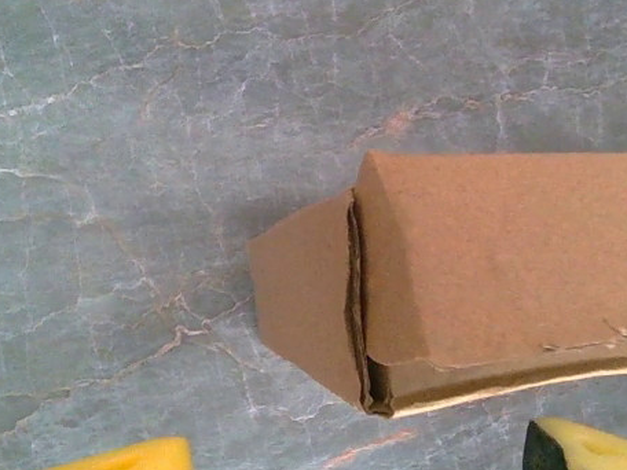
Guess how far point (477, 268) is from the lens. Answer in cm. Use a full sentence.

From the viewpoint of this photo, point (477, 268) is 10.7 cm away.

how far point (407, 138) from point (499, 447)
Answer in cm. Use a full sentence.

A string stretched from point (407, 138) to point (499, 447) would measure 18.5 cm.

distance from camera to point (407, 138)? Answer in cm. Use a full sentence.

Seen from the camera, point (407, 138) lies at a depth of 28.5 cm.

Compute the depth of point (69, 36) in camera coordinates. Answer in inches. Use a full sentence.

Point (69, 36) is at a depth of 9.7 in.

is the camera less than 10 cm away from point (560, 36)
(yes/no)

No

